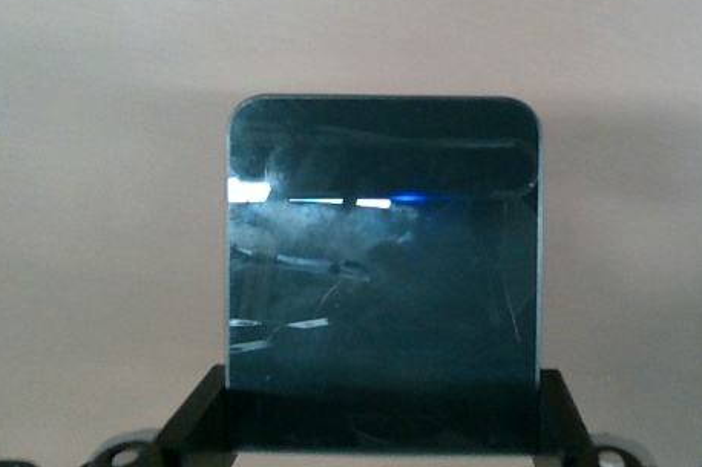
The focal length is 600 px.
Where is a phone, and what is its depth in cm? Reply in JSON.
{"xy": [387, 218], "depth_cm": 14.2}
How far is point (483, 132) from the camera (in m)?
0.140
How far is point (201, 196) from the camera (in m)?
0.212
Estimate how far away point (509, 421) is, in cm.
14.0
